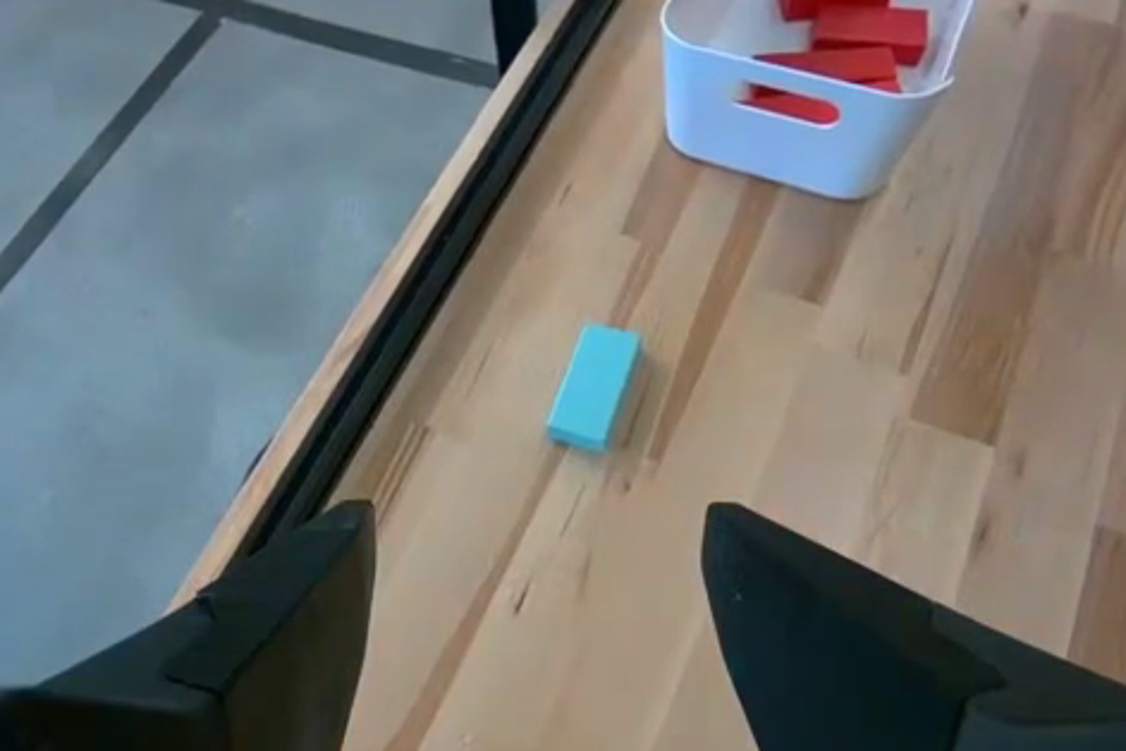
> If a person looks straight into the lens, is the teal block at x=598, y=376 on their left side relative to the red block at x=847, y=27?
No.
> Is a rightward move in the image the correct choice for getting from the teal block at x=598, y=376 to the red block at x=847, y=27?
Yes.
